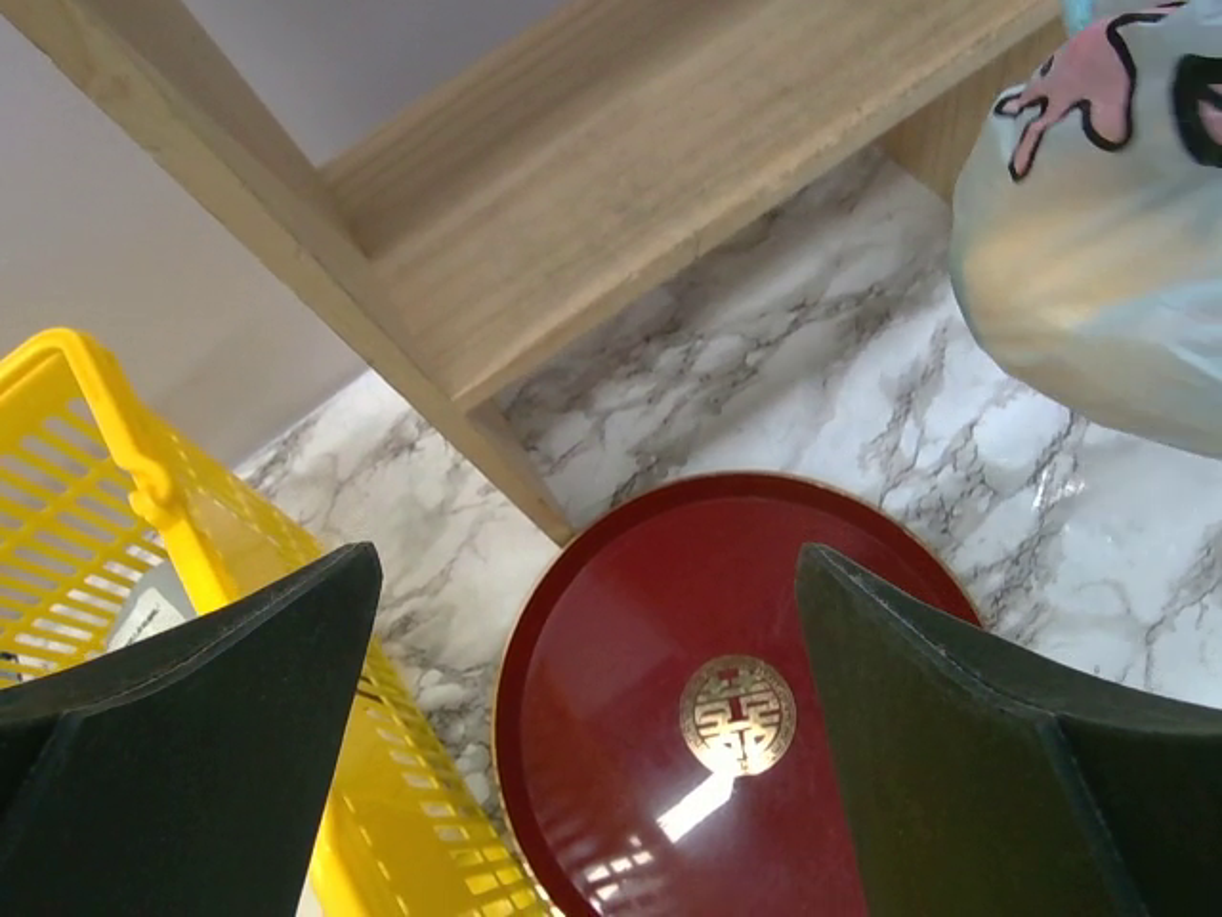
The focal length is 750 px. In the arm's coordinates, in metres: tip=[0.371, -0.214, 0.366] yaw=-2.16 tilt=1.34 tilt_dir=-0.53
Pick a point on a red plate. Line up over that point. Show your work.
Red plate: pixel (631, 826)
Spot straight below the gripper: (744, 747)
Gap right in the picture ≈ -0.071 m
Gap up in the picture ≈ -0.043 m
Picture right, in the arm's axes = (cos(yaw), sin(yaw)) = (cos(-2.16), sin(-2.16)) = (-0.556, -0.831)
Picture up, in the arm's axes = (-sin(yaw), cos(yaw)) = (0.831, -0.556)
Move = gap right · picture right + gap up · picture up = -0.071 · (-0.556, -0.831) + (-0.043) · (0.831, -0.556) = (0.004, 0.083) m
Target = tip + move = (0.371, -0.214) + (0.004, 0.083) = (0.375, -0.131) m
Distance to move = √(0.004² + 0.083²) = 0.083 m
Lined up before moving (within 0.02 m)? 0.083 ≥ 0.02, so no
